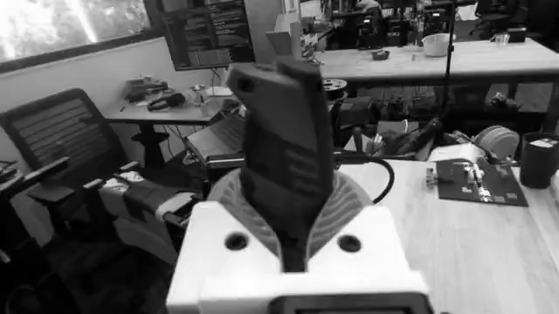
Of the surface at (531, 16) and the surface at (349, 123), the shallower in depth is the surface at (349, 123).
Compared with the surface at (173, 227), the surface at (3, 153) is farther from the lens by 1.3 meters.
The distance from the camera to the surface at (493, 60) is 2.0 meters.
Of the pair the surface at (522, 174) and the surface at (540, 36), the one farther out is the surface at (540, 36).
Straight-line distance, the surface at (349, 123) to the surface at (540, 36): 3.5 meters.
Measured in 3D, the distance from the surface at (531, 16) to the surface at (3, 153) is 5.8 meters.
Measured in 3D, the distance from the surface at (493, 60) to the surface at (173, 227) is 2.3 meters.
